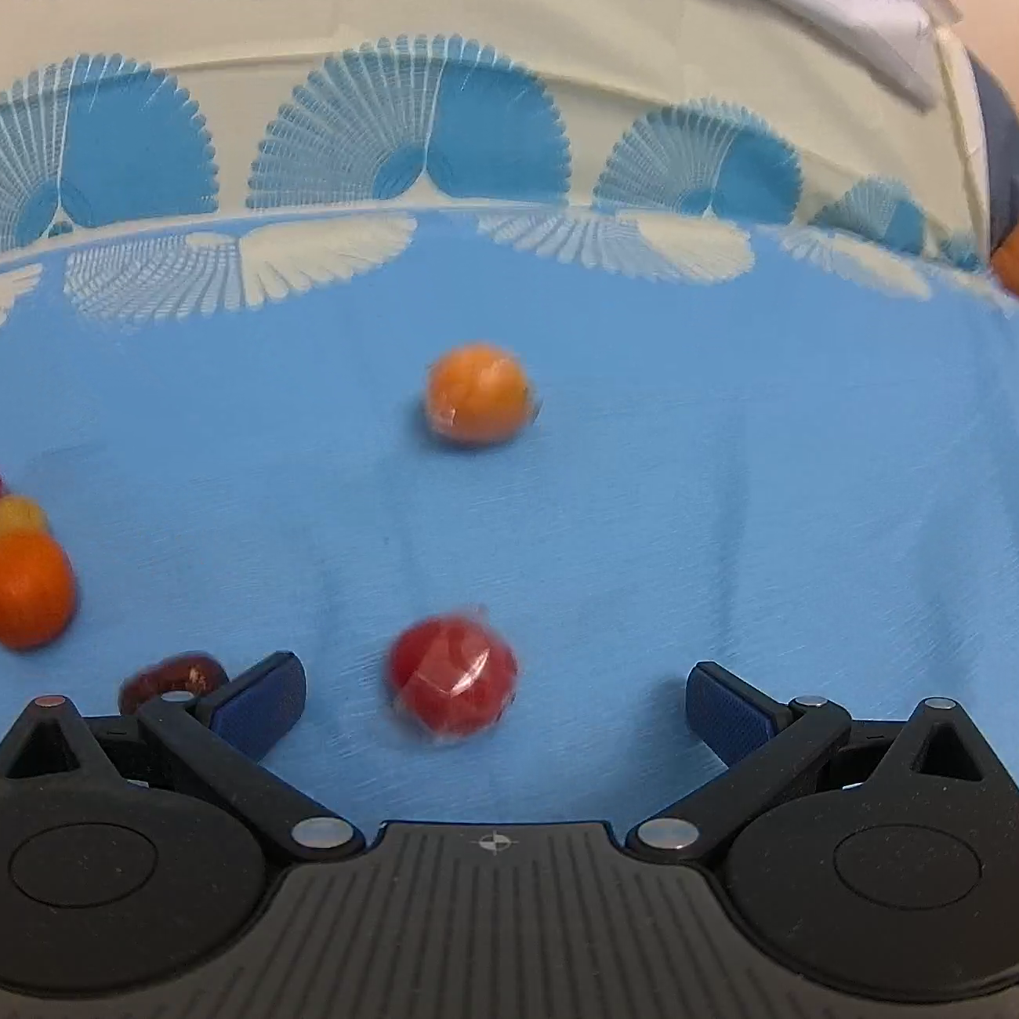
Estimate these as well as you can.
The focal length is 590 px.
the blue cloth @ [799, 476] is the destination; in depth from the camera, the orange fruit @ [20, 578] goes farther
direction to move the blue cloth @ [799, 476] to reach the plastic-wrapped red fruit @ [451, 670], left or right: left
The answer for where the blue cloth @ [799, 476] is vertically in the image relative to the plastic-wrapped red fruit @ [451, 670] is up.
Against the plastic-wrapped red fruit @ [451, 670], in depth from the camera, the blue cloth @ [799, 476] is farther.
